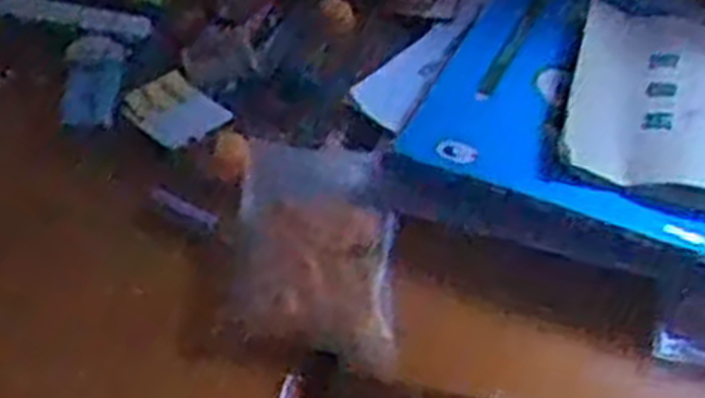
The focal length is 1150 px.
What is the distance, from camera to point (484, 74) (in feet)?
1.795

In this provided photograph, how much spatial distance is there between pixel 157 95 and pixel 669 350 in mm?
250

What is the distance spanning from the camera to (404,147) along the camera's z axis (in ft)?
1.646

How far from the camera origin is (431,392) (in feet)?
1.434

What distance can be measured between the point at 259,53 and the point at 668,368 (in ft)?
0.769

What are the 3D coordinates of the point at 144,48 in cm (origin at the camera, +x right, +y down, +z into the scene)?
(-9.9, -7.2, 54.7)

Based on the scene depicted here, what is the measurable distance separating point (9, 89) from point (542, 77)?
0.252 m

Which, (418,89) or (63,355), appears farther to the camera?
(418,89)

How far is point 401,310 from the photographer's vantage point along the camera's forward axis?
44.8cm

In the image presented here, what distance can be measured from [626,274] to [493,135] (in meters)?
0.092

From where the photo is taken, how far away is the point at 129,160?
1.654 ft

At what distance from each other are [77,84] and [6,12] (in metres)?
0.064

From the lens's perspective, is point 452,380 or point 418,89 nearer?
point 452,380

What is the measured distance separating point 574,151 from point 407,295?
10.7cm

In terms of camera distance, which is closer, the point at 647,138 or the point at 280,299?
the point at 280,299

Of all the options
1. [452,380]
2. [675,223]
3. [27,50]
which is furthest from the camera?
[27,50]

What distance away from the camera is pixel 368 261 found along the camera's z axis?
0.464 metres

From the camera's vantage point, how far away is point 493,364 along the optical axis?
0.440 meters

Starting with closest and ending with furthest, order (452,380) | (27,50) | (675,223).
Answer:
(452,380)
(675,223)
(27,50)

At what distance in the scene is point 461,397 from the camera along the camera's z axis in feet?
1.431

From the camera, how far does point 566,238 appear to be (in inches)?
18.54

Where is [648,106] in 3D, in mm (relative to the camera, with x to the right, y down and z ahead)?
(139, -43, 546)

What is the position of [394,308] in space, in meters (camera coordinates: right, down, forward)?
(0.016, 0.042, 0.447)
